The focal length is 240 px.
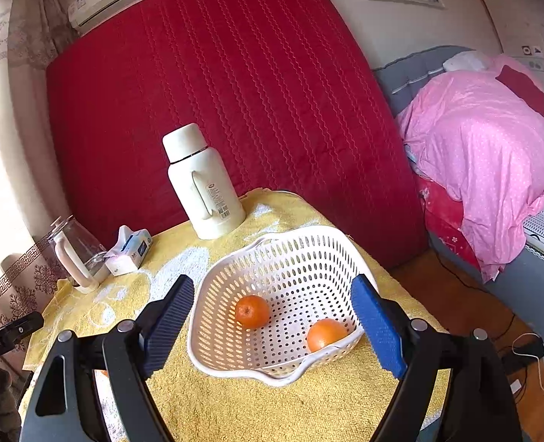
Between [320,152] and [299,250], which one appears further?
[320,152]

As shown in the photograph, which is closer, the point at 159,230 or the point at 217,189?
the point at 217,189

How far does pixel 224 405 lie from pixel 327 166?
0.984 meters

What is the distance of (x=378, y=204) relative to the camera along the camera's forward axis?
105.4 cm

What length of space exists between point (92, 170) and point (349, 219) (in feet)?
4.285

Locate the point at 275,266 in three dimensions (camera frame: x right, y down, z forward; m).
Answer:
(0.004, 0.055, 0.283)

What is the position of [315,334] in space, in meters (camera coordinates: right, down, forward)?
(0.039, 0.100, 0.188)

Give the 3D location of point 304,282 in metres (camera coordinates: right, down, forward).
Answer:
(0.040, 0.076, 0.282)

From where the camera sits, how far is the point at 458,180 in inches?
29.94

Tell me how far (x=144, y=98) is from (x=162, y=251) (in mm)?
815

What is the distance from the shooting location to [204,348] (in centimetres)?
18.3

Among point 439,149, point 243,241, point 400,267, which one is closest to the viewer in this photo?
point 243,241

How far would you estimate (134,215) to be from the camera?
1013mm

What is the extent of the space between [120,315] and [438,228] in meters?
1.282

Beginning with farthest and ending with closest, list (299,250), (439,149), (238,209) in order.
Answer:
(439,149) > (238,209) > (299,250)

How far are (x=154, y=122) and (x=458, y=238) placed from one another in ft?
4.880

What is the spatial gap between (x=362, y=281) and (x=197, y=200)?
0.378 metres

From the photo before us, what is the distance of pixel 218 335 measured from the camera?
21.4 centimetres

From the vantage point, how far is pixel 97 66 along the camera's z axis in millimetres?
792

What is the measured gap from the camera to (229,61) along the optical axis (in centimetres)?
89.7

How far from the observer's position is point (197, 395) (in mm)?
189

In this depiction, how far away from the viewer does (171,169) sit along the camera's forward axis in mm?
456
